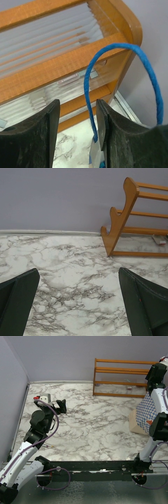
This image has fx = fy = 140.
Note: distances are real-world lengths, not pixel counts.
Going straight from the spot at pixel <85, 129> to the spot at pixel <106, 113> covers 298 millimetres.
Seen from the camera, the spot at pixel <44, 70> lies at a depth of 124 millimetres.
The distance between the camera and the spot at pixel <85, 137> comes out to 373 millimetres.
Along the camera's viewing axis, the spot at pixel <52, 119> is 111 millimetres out.
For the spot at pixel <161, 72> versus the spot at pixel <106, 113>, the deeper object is the spot at pixel <161, 72>.
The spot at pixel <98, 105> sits 136 millimetres from the camera.
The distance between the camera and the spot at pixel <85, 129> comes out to 382 millimetres.
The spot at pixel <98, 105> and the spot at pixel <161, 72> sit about 183 millimetres from each other.
